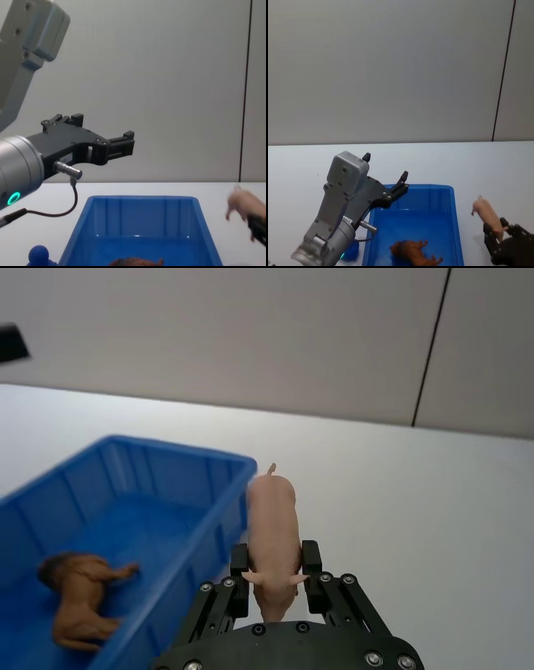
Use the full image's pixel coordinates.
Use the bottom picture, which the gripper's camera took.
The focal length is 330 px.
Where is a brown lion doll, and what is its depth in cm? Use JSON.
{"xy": [79, 599], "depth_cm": 22.8}
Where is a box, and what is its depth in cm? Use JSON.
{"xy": [167, 473], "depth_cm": 35.0}
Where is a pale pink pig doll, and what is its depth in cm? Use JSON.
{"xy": [274, 518], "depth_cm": 17.1}
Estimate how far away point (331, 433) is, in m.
0.51
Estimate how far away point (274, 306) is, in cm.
49.4
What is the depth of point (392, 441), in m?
0.48
